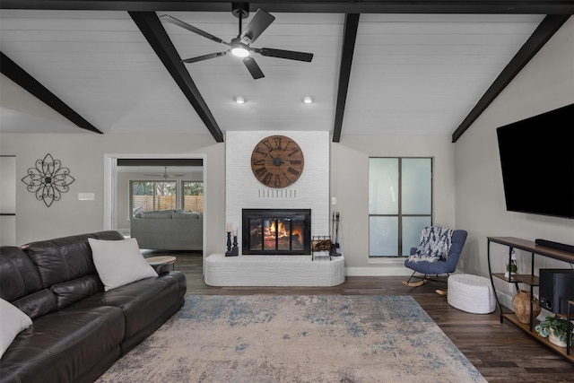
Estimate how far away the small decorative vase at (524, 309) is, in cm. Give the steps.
Endpoints: (514, 295), (536, 317)
Actual size: about 29.5 cm
Size in the image = sqrt((536 - 514)^2 + (317 - 295)^2) = 31 px
Focal length: about 300 px
Distance from the camera = focal length * actual size / size in the image = 300 * 29.5 / 31 = 285.5 cm
